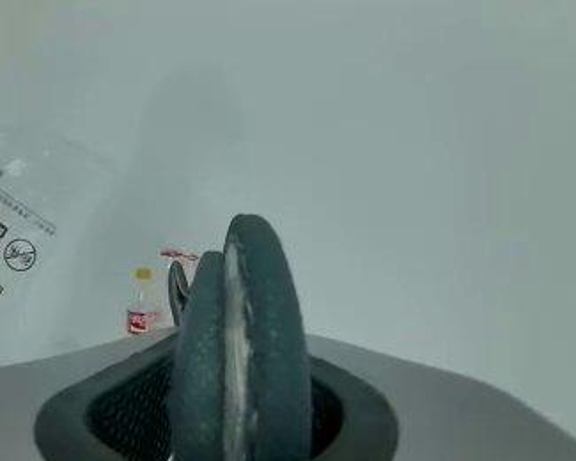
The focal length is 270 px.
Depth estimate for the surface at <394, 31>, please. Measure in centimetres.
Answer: Depth: 42.7 cm.
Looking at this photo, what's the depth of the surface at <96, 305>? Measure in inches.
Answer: Its depth is about 19.7 in.
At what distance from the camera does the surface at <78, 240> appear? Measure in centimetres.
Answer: 50.2 cm or so.
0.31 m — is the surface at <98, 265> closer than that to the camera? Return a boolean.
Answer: False
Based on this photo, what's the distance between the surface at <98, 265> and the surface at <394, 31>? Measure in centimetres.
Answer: 78.0 cm or so.
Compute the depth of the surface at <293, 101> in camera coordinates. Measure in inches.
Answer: That's 17.7 in.
